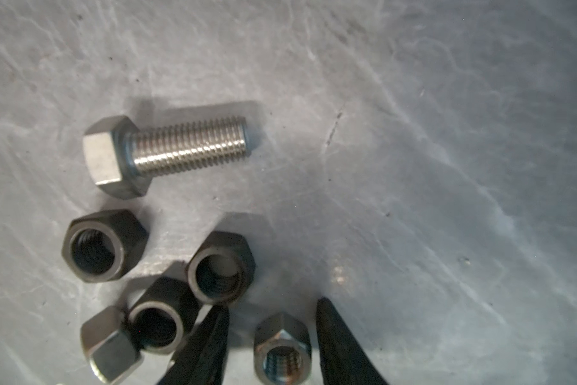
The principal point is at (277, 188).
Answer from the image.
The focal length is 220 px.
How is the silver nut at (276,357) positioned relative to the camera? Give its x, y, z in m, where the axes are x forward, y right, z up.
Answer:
[0.096, 0.002, -0.071]
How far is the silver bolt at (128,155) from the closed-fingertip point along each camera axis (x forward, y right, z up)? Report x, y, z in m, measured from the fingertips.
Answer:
[-0.026, -0.044, 0.060]
